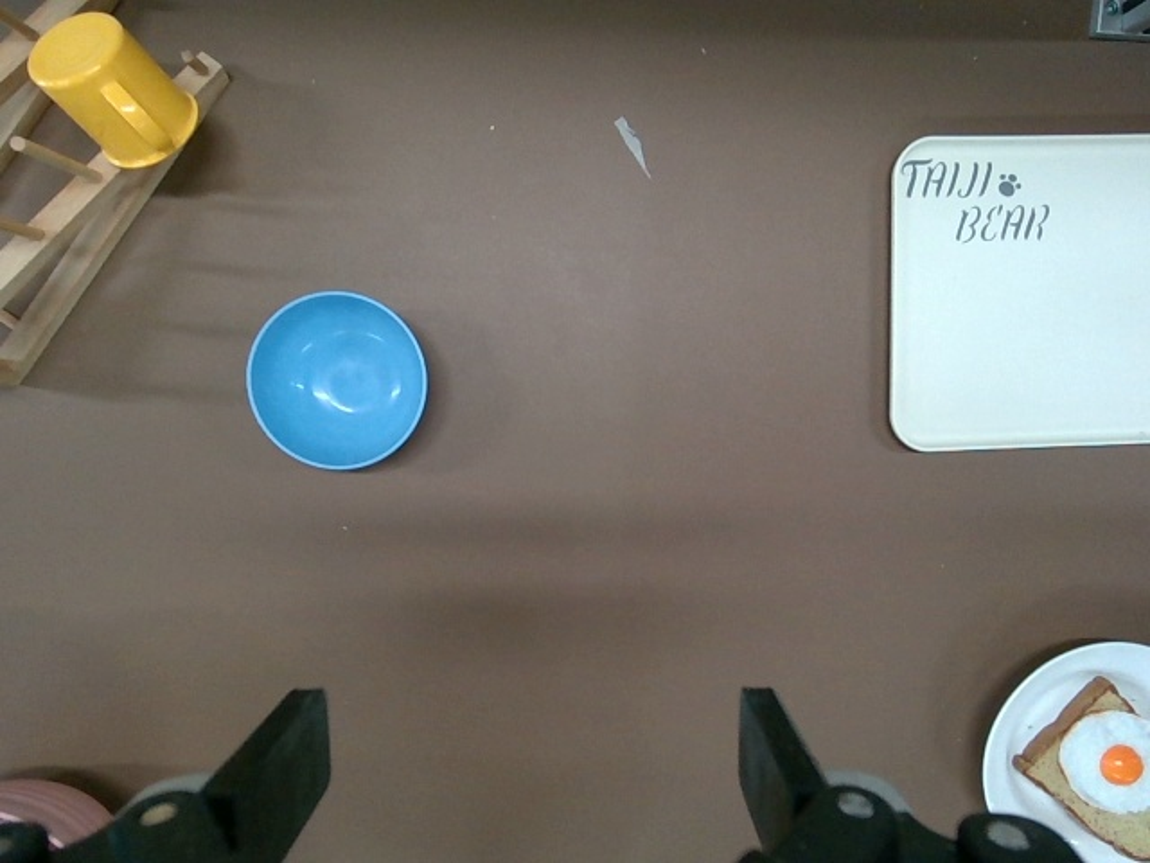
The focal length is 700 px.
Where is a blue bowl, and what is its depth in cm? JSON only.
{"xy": [336, 369], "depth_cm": 56.8}
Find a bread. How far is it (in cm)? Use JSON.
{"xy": [1044, 759], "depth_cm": 61.3}
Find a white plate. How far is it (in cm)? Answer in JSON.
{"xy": [1044, 693], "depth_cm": 61.7}
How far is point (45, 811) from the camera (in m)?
0.532
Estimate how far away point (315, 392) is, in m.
0.566
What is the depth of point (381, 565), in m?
0.595
